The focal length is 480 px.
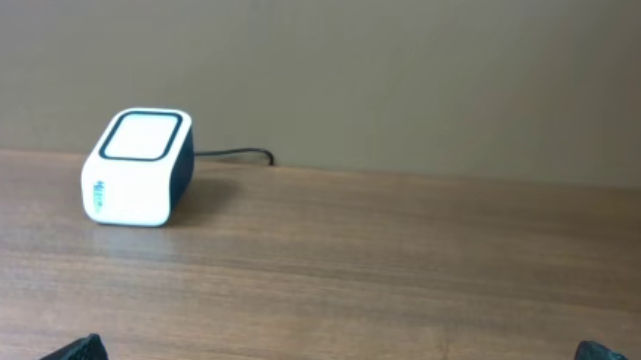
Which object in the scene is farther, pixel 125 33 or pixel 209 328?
pixel 125 33

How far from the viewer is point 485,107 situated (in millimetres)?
583

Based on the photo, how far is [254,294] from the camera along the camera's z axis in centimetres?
40.0

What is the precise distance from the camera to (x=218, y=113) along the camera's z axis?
62.2 cm

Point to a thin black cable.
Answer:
[251, 150]

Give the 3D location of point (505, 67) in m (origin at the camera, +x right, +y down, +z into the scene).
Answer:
(0.218, -0.133, 0.560)

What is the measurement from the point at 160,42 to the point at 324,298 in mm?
382

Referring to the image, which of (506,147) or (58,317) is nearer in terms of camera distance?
(58,317)

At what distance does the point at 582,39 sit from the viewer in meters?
0.538

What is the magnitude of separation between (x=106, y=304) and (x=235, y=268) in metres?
0.107

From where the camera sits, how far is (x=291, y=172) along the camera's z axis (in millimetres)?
619

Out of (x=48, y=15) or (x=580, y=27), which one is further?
(x=48, y=15)

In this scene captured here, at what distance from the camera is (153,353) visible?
1.109 ft

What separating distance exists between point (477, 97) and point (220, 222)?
33.7 centimetres

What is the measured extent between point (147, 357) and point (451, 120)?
432 mm

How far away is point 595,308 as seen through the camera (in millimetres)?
390

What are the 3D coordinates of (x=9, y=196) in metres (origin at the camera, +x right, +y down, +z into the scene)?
(-0.347, 0.018, 0.547)

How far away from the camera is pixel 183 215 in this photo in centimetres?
51.4
